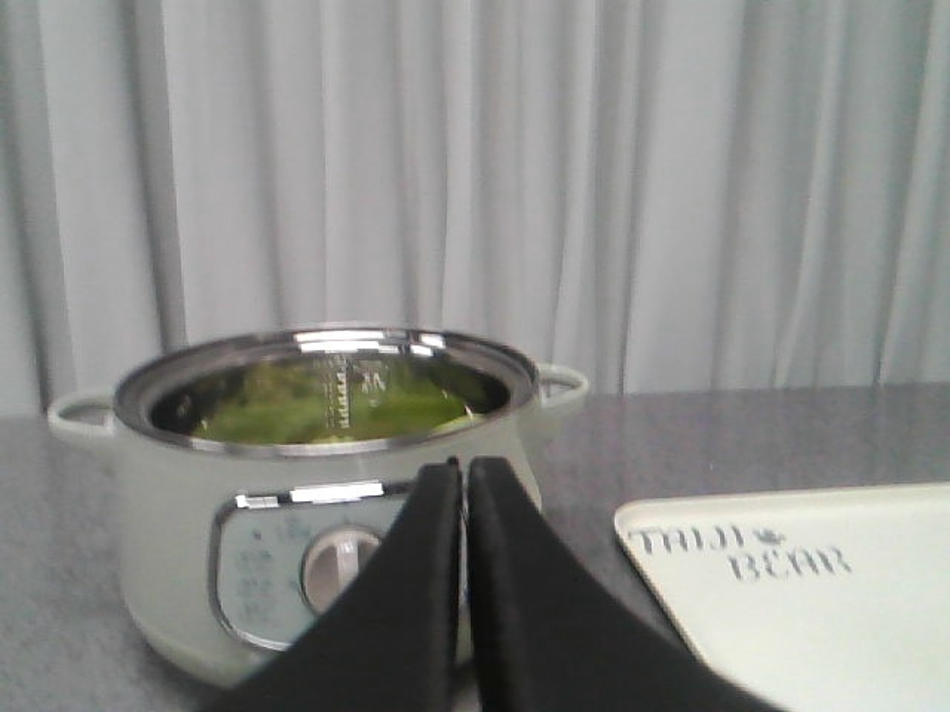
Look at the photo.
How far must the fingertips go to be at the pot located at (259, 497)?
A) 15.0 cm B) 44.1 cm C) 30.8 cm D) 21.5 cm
D)
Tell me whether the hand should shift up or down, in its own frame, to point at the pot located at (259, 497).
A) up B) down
B)
